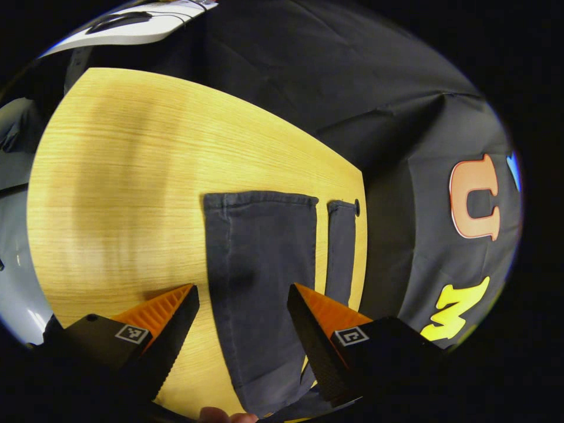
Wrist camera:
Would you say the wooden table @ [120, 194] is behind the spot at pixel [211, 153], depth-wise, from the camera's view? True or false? False.
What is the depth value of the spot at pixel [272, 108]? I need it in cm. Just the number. 63.5
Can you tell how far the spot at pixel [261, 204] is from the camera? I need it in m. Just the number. 0.207
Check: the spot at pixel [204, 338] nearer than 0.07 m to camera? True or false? False.
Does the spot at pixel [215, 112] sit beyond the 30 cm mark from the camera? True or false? False.
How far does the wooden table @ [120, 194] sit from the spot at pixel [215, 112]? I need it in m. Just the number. 0.143
